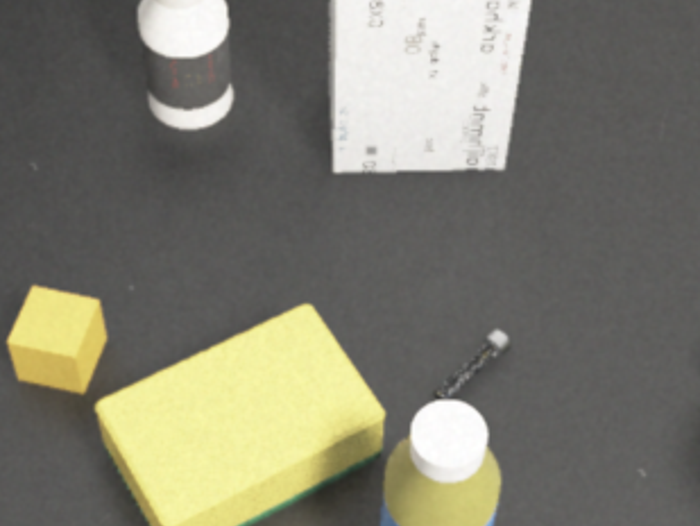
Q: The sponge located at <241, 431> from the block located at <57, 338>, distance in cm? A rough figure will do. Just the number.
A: 10
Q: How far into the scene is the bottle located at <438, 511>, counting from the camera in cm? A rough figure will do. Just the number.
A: 62
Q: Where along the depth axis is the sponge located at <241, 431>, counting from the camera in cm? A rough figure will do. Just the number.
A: 70
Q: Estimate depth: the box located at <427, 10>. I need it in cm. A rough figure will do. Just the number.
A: 75
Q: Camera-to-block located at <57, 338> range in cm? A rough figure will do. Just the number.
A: 74
